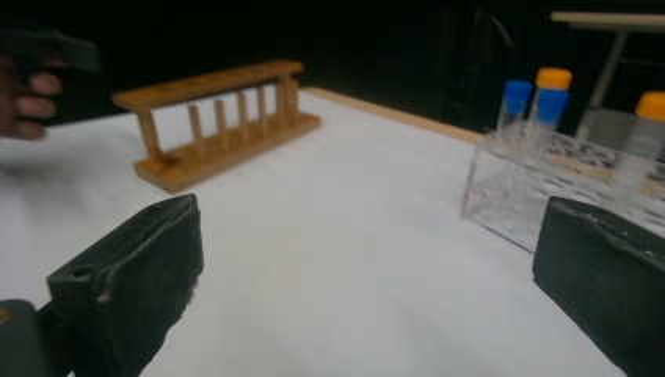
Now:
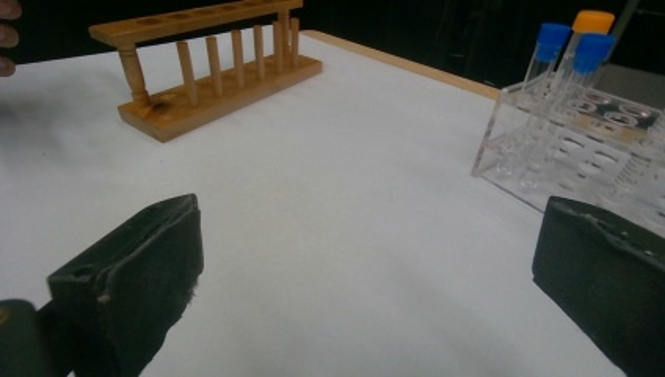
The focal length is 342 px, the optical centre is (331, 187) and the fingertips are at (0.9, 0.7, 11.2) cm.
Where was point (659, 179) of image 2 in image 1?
[631, 216]
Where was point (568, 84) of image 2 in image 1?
[537, 132]
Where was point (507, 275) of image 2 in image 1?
[495, 309]
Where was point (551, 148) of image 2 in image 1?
[532, 190]
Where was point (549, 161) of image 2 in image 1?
[530, 202]
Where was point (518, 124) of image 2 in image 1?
[497, 169]
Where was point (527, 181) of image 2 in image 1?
[512, 222]
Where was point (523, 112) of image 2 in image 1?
[499, 158]
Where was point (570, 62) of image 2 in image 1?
[535, 113]
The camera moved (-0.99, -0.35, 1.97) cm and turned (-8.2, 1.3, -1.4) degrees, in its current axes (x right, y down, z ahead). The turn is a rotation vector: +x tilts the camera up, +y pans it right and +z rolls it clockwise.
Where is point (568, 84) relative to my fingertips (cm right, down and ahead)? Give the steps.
Same point in image 1: (537, 132)
Lens distortion: small
Corrected for the turn = (537, 132) rotated by (8.2, -1.3, 1.4) degrees = (535, 87)
Shift in x = 535 - 568 = -33 px
Pixels from centre = 535 - 331 = 204 px
Depth = (focal length * move right - pixels from centre * move ahead) / shift = (342 * (-0.99) - 204 * 1.97) / (-33) = (-338.58 - 401.88) / (-33) = -740.46 / (-33) = 22.4 cm
Right of the camera: about 15.6 cm
Down from the camera: about -6.9 cm
From the fingertips = (right, down, depth) - fingertips = (15.6, -6.9, 22.4) - (0.9, 0.7, 11.2) = (14.7, -7.6, 11.2) cm
Between the fingers? no
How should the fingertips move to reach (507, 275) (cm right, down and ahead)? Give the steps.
Same point in image 1: (495, 309)
Lens distortion: small
Corrected for the turn = (495, 309) rotated by (8.2, -1.3, 1.4) degrees = (477, 259)
Shift in x = 477 - 507 = -30 px
Pixels from centre = 477 - 331 = 146 px
Depth = (focal length * move right - pixels from centre * move ahead) / shift = (342 * (-0.99) - 146 * 1.97) / (-30) = (-338.58 - 287.62) / (-30) = -626.2 / (-30) = 20.9 cm
Right of the camera = (x - centre x) * depth / focal length = (507 - 331) * 20.9 / 342 = 10.8 cm
Down from the camera = (y - centre y) * depth / focal length = (275 - 187) * 20.9 / 342 = 5.4 cm
From the fingertips = (right, down, depth) - fingertips = (10.8, 5.4, 20.9) - (0.9, 0.7, 11.2) = (9.9, 4.7, 9.7) cm
Between the fingers? no
